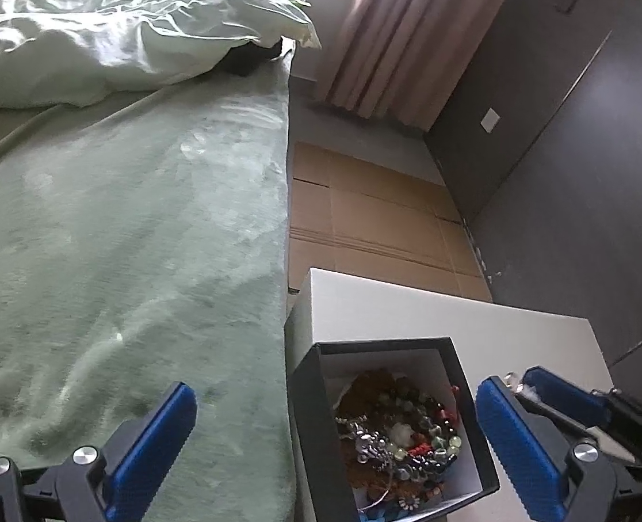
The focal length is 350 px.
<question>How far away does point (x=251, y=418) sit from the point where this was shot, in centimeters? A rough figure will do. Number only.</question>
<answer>22</answer>
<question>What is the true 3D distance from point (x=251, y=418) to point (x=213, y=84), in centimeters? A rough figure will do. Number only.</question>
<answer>49</answer>
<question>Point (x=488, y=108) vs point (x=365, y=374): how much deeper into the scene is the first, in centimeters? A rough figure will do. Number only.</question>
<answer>100</answer>
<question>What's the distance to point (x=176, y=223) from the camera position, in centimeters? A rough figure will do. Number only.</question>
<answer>30</answer>
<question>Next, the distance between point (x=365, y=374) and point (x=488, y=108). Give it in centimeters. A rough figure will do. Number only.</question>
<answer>139</answer>
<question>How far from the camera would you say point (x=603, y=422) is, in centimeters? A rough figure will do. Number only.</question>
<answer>14</answer>
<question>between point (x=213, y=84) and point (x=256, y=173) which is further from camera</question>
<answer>point (x=213, y=84)</answer>
